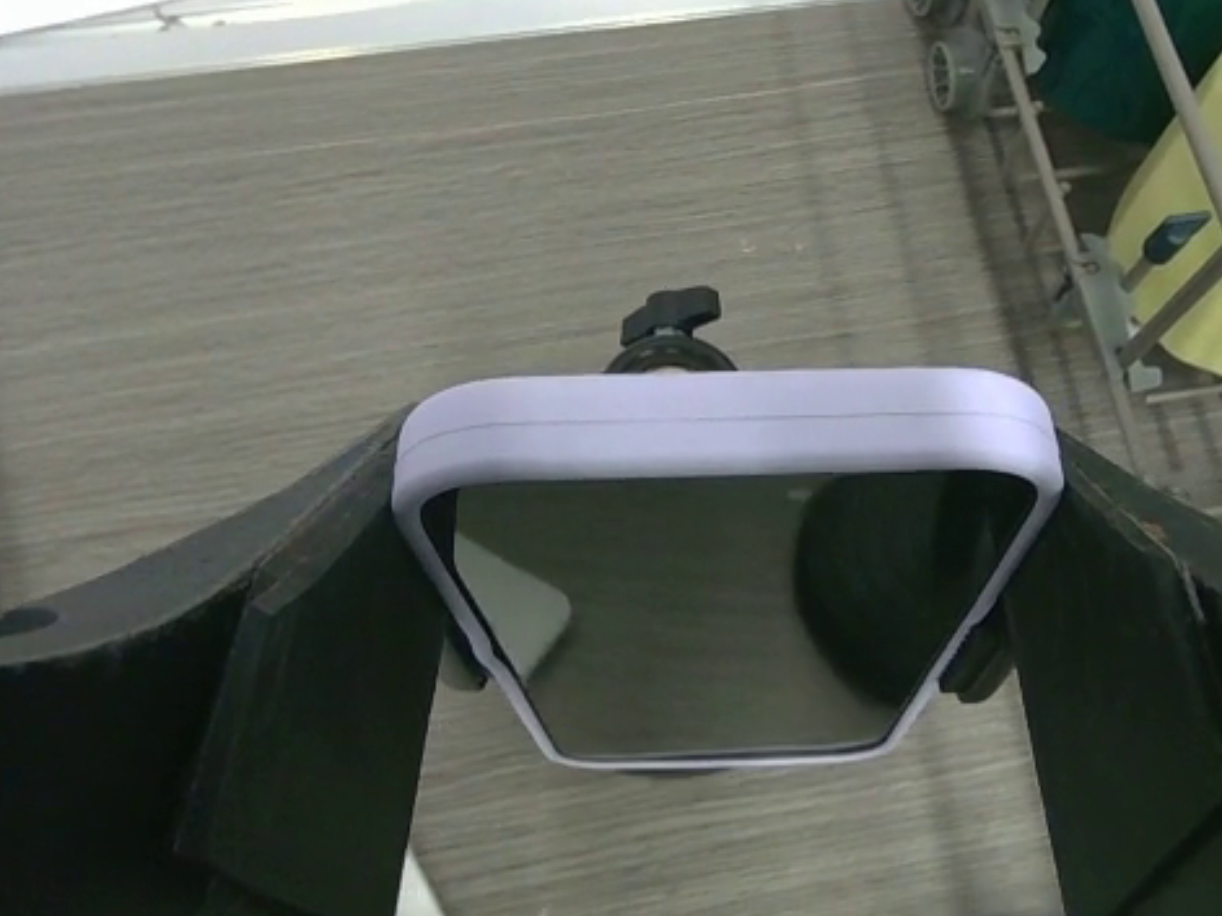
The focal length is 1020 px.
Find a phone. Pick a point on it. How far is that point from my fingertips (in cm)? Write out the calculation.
Where the fingertips would meet: pixel (729, 439), depth ≈ 14.9 cm
Phone: pixel (655, 554), depth ≈ 11.7 cm
Ahead = object depth - fingertip depth = 11.7 - 14.9 = -3.2 cm
Right of the fingertips ≈ -0.8 cm
Down from the fingertips ≈ 0.9 cm
Total distance = √(ahead² + right² + down²) = √((-3.2)² + (-0.8)² + 0.9²) = 3.4 cm
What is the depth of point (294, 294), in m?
0.374
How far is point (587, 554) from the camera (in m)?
0.117
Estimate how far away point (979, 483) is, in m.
0.108
